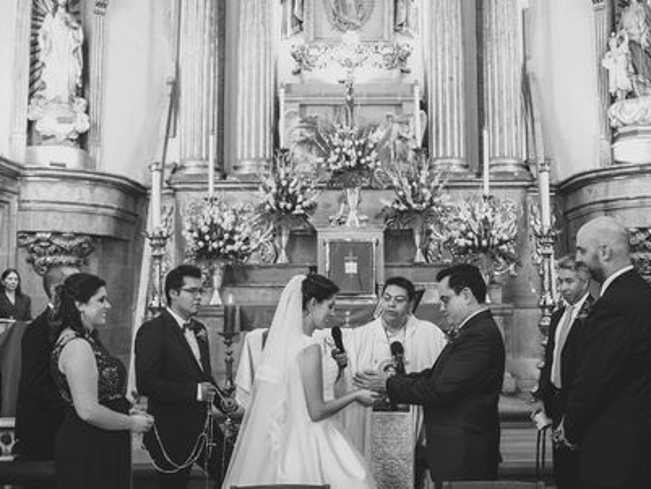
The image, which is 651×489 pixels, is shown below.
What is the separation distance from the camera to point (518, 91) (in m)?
13.2

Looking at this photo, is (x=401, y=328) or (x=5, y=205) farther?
(x=5, y=205)

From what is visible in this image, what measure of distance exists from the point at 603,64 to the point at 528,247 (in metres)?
2.72

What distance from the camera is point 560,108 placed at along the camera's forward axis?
13.2 metres

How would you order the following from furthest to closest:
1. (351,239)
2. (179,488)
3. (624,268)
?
(351,239)
(179,488)
(624,268)

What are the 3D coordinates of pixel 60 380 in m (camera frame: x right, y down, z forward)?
(-1.19, 0.62, 4.17)

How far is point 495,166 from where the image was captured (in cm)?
1287

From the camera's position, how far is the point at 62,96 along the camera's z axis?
40.4ft

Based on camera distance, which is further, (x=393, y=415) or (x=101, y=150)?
(x=101, y=150)

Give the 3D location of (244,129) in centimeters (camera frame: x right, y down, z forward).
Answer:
(-120, -171, 1348)

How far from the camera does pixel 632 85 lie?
11980mm

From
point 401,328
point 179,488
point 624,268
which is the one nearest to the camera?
point 624,268

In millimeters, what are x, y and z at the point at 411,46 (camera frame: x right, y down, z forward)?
(1347, -3099, 14109)

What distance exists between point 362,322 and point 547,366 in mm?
4685

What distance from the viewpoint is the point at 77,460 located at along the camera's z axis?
13.9ft

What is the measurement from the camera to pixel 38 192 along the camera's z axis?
1180 cm

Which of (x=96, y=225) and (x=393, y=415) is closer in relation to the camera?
(x=393, y=415)

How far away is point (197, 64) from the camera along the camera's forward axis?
13427 mm

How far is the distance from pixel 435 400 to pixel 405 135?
9.15 meters

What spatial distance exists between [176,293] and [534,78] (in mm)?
9290

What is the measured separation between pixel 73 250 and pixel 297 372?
26.4 feet

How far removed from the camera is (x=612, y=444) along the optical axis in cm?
383

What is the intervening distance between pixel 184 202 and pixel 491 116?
4.59m
